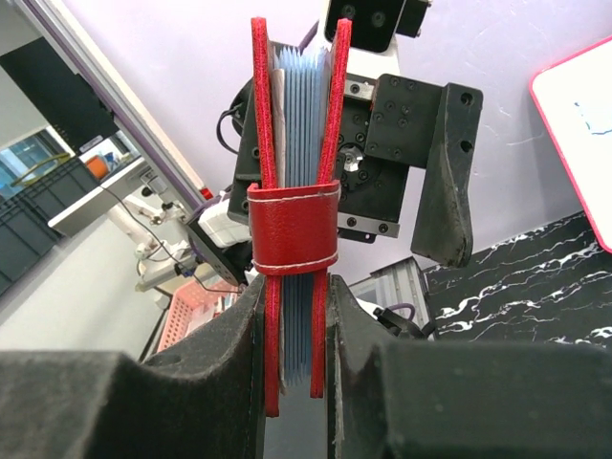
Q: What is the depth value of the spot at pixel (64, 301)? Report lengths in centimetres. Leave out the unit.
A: 235.3
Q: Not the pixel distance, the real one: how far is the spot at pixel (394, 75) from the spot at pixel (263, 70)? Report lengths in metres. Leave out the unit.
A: 0.169
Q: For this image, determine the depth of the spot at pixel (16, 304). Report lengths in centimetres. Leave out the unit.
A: 211.3
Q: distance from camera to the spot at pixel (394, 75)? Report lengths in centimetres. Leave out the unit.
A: 24.2
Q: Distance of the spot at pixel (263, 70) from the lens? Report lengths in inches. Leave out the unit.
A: 3.7
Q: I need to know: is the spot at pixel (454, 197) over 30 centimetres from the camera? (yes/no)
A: No
